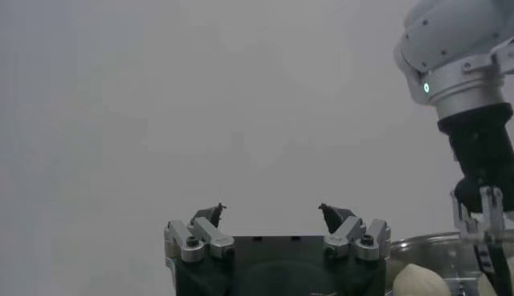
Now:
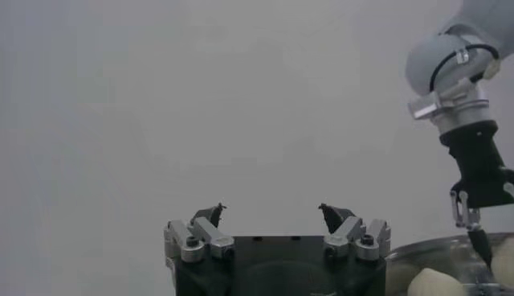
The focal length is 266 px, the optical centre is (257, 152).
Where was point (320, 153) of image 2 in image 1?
[312, 152]
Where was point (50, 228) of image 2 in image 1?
[47, 224]
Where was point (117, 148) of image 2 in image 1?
[113, 146]
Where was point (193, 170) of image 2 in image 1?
[188, 168]
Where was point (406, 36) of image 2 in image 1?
[398, 38]
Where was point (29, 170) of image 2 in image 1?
[26, 168]
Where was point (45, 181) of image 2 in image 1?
[42, 178]
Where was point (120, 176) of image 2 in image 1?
[116, 174]
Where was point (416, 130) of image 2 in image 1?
[406, 130]
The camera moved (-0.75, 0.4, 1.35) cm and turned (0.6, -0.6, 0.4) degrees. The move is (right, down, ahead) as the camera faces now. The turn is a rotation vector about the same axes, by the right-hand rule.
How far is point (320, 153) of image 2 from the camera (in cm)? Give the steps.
Match in image 1: (312, 152)
Lens distortion: small
With the camera's turn undone = (312, 152) rotated by (-0.6, 0.6, -0.4) degrees = (315, 154)
Shift in x = 315 - 320 = -5 px, too small to triangulate
Estimated depth ~ 63.3 cm
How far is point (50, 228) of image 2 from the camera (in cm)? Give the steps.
Match in image 1: (47, 224)
Lens distortion: small
With the camera's turn undone = (47, 224) rotated by (-0.6, 0.6, -0.4) degrees = (51, 228)
Shift in x = 51 - 50 = 1 px, too small to triangulate
Estimated depth ~ 57.5 cm
